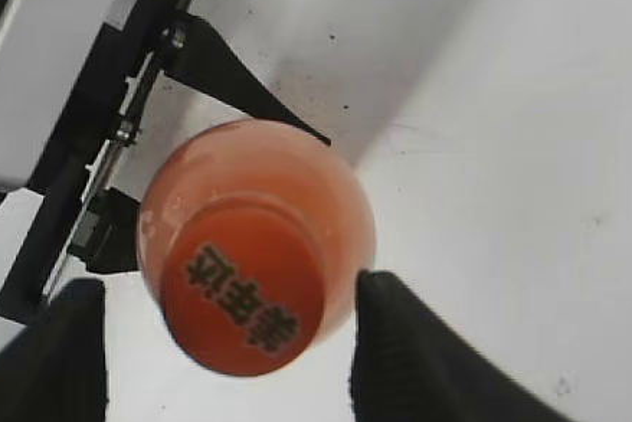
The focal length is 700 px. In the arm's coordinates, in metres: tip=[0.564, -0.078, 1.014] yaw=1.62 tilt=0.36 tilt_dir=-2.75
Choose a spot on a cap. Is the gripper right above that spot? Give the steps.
Cap: at (244, 291)
Where the gripper would land: (232, 325)
Gap right in the picture ≈ 0.002 m
Gap up in the picture ≈ 0.006 m
Picture right, in the arm's axes = (cos(yaw), sin(yaw)) = (cos(1.62), sin(1.62)) = (-0.049, 0.999)
Picture up, in the arm's axes = (-sin(yaw), cos(yaw)) = (-0.999, -0.049)
Move = gap right × picture right + gap up × picture up = 0.002 × (-0.049, 0.999) + 0.006 × (-0.999, -0.049) = (-0.006, 0.002) m
Target = tip + move = (0.564, -0.078) + (-0.006, 0.002) = (0.558, -0.076) m
Length of the move = √((-0.006)² + 0.002²) = 0.006 m
Lined up (within 0.02 m)? 0.006 < 0.02, so yes
